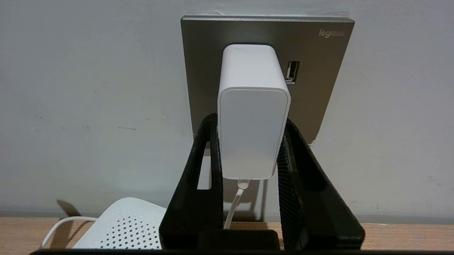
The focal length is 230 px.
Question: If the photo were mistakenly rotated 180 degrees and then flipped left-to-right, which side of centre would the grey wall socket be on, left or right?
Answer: Right

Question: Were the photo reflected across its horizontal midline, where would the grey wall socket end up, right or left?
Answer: Right

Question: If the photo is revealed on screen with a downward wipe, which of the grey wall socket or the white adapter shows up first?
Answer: The grey wall socket

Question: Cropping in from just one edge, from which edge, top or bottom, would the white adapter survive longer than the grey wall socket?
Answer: Top

